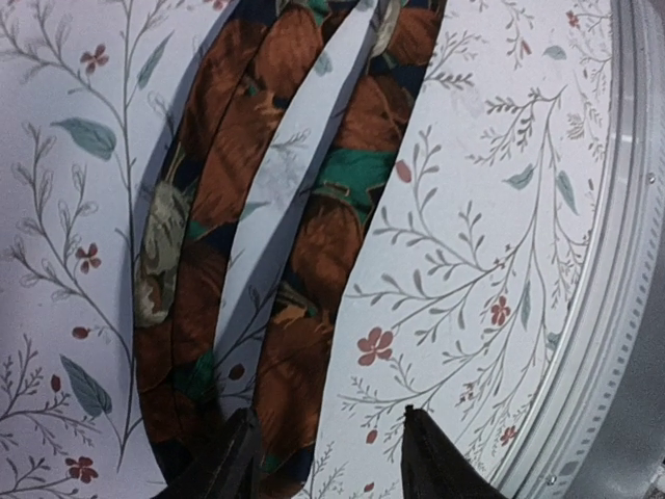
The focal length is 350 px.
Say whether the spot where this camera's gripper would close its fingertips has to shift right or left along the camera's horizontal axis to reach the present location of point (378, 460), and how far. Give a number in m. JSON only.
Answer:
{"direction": "right", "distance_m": 0.026}

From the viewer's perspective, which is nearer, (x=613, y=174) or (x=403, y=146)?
(x=403, y=146)

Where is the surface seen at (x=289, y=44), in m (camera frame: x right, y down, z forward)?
(-0.017, -0.086, 0.135)

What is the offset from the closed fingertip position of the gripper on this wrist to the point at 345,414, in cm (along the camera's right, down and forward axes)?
(0.7, 3.0, 6.4)

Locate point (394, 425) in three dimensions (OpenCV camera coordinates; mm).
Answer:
(34, 94, 166)

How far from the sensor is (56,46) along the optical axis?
0.111 m

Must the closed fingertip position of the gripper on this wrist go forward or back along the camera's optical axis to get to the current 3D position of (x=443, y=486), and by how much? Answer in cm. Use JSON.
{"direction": "back", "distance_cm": 3.6}

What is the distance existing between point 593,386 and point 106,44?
38.6cm

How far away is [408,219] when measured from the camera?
161mm

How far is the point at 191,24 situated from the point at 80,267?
0.378 ft

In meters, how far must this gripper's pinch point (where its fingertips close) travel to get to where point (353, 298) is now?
0.069

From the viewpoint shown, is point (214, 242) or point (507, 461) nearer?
point (214, 242)

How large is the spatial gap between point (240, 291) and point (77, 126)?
0.101m

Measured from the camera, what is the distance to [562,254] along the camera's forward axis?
194 millimetres

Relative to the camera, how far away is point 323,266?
0.138 m

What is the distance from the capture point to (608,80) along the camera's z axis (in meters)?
0.209

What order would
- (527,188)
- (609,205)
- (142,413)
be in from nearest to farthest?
(142,413), (527,188), (609,205)

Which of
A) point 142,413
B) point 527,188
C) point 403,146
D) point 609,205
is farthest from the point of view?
point 609,205

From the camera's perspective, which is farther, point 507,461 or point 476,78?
point 507,461

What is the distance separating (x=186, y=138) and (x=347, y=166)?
65mm

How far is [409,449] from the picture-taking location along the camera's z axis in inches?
3.27

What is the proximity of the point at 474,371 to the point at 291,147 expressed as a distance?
0.496 feet

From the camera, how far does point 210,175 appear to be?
130 mm

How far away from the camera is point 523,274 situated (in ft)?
0.603

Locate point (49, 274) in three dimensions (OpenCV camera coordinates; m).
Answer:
(-0.119, 0.013, 0.118)

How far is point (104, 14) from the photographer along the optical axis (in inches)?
4.56
